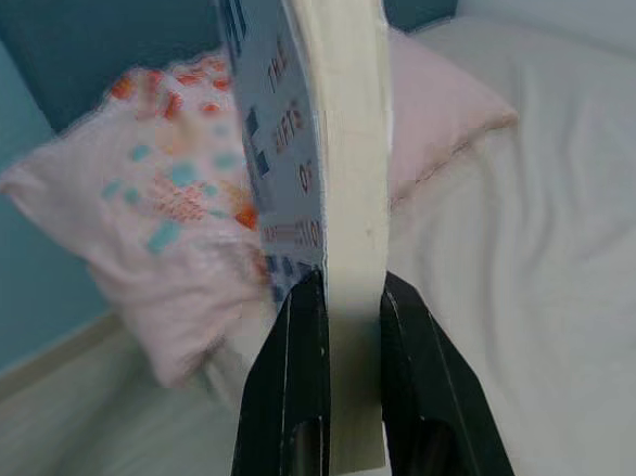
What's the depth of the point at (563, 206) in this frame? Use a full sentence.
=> The distance between the lens and the point at (563, 206) is 54.6 cm.
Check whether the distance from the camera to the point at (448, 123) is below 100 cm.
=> Yes
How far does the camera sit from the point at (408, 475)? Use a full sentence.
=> The camera sees the point at (408, 475) at a depth of 7.2 cm.
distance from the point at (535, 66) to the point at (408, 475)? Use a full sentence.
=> The actual distance between the point at (535, 66) and the point at (408, 475) is close to 88.2 cm.
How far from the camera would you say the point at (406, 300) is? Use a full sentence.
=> From the lens, the point at (406, 300) is about 8.3 cm away.
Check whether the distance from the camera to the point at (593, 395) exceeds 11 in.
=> Yes
